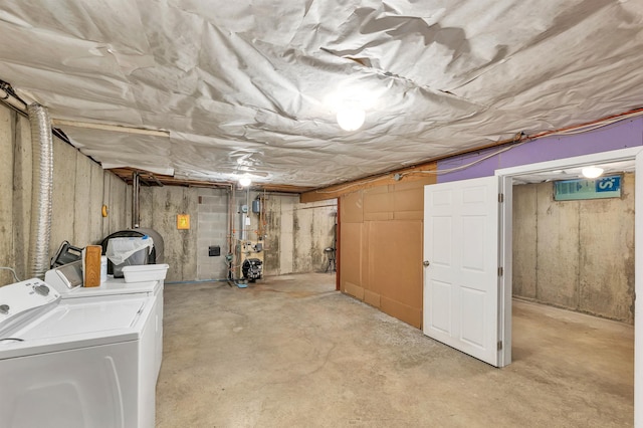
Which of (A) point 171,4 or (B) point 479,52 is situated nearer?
(A) point 171,4

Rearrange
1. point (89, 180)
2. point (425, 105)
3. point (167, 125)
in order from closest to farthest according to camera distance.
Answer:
point (425, 105), point (167, 125), point (89, 180)

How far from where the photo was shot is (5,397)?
1.32 metres

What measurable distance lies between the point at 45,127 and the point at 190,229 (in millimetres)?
5002

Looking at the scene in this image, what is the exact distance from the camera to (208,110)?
7.09 feet

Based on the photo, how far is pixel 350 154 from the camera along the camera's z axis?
11.6 feet

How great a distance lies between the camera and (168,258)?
6660 millimetres

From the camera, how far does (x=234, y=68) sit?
1586mm

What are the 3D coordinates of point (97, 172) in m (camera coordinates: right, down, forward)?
(-3.04, -0.57, 4.02)

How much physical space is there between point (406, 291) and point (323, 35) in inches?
148

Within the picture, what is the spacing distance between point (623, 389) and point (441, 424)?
186 cm

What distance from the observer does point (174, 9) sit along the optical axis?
3.72ft

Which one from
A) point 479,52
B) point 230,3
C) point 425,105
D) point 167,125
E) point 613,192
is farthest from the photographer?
point 613,192

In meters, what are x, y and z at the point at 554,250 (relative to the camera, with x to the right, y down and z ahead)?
(4.13, 0.65, 5.24)

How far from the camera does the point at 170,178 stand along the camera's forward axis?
574 centimetres

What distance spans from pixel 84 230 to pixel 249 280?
384 cm

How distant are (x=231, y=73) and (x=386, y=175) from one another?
11.4 ft

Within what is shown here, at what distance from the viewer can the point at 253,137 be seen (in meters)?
2.83

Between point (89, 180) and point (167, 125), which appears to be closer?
point (167, 125)

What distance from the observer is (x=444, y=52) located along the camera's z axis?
1.41 m

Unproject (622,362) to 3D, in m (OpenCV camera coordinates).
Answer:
(3.17, 1.56, 3.11)

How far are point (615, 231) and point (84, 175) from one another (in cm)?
745

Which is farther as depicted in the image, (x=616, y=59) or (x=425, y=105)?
(x=425, y=105)
